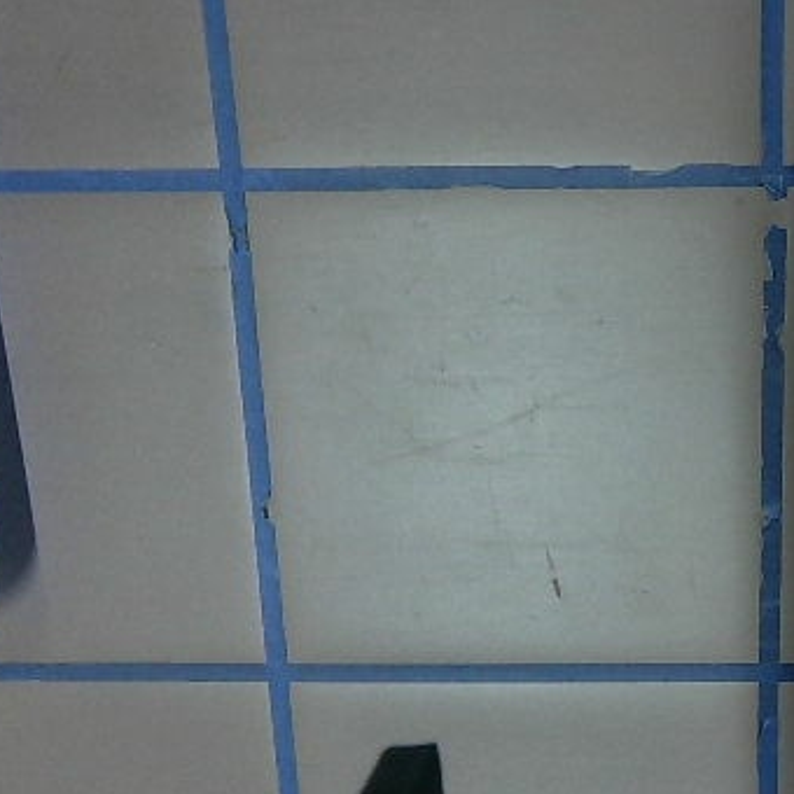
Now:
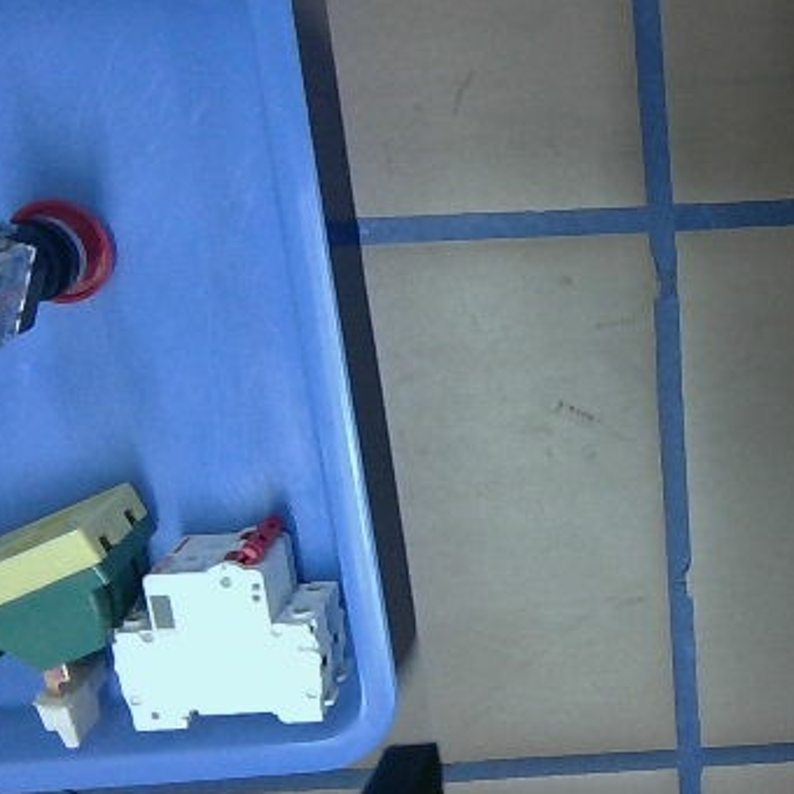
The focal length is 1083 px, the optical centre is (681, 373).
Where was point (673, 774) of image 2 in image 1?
[264, 687]
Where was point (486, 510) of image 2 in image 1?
[90, 432]
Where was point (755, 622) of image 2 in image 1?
[332, 549]
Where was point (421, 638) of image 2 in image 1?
[37, 546]
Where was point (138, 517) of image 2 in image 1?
out of view
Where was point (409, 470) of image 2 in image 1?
[22, 392]
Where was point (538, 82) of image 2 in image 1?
[122, 58]
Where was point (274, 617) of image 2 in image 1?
out of view
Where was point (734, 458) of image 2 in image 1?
[306, 397]
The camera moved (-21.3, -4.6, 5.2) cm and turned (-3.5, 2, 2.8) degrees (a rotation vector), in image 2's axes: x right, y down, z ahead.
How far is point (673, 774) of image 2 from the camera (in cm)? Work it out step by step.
Match in image 1: (264, 687)
Lens distortion: small
With the camera's turn undone = (264, 687) rotated by (3.5, -2, -2.8) degrees = (242, 641)
Parallax in x = 242 − 673 = -431 px
Pixels from centre = 242 − 681 = -439 px
Depth = (focal length × move right − pixels from centre × move ahead) ÷ parallax = (1083 × (-21.3) − (-439) × 5.2) ÷ (-431) = (-23067.9 − (-2282.8)) ÷ (-431) = -20785.1 ÷ (-431) = 48.2 cm
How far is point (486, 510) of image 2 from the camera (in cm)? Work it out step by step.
Match in image 1: (90, 432)
Lens distortion: small
With the camera's turn undone = (90, 432) rotated by (3.5, -2, -2.8) degrees = (43, 397)
Parallax in x = 43 − 486 = -443 px
Pixels from centre = 43 − 681 = -638 px
Depth = (focal length × move right − pixels from centre × move ahead) ÷ parallax = (1083 × (-21.3) − (-638) × 5.2) ÷ (-443) = (-23067.9 − (-3317.6)) ÷ (-443) = -19750.3 ÷ (-443) = 44.6 cm
